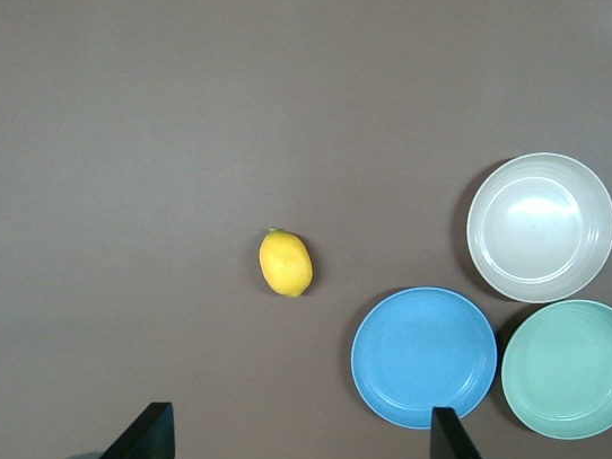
- What is the distance that the fingertips are from the lemon @ 286,264?
- Roughly 38.7 centimeters
